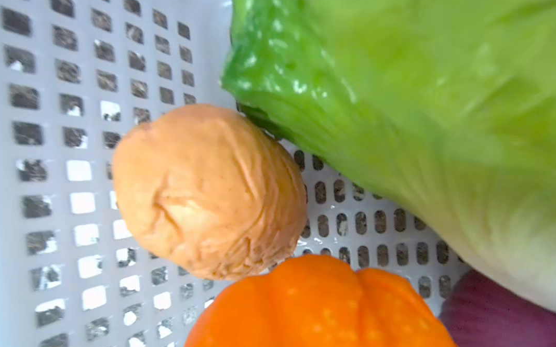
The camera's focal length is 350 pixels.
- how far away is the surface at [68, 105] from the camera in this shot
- From where the picture was taken, the surface at [68, 105] is about 12.7 cm away.
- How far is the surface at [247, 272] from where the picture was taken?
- The surface at [247, 272] is at a depth of 13.0 cm.
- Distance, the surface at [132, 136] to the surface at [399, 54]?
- The segment joining the surface at [132, 136] and the surface at [399, 54] has a length of 8.4 cm.
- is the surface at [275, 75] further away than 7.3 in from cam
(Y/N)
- N.
